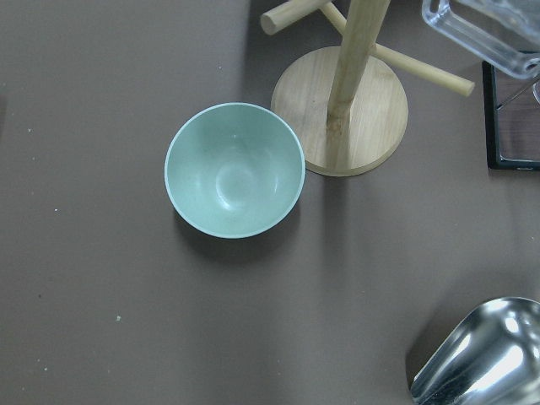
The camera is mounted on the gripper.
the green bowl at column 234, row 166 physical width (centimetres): 13.3
